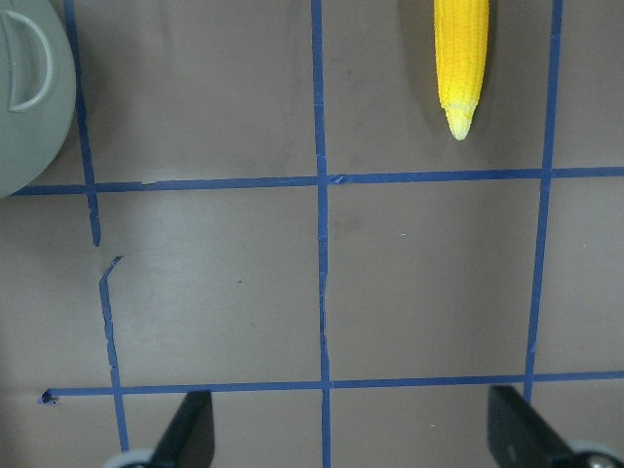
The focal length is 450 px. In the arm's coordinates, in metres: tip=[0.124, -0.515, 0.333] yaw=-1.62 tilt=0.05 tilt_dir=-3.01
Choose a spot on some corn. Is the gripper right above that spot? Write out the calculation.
Corn: pixel (460, 19)
Where the gripper would land: (324, 242)
Offset right in the image ≈ 0.126 m
Offset up in the image ≈ 0.208 m
Image right, in the arm's axes = (cos(yaw), sin(yaw)) = (cos(-1.62), sin(-1.62)) = (-0.049, -0.999)
Image up, in the arm's axes = (-sin(yaw), cos(yaw)) = (0.999, -0.049)
Move = offset right · image right + offset up · image up = 0.126 · (-0.049, -0.999) + 0.208 · (0.999, -0.049) = (0.202, -0.136) m
Target = tip + move = (0.124, -0.515) + (0.202, -0.136) = (0.326, -0.651) m
Distance to move = √(0.202² + (-0.136)²) = 0.244 m
Lined up (within 0.02 m)? 0.244 ≥ 0.02, so no
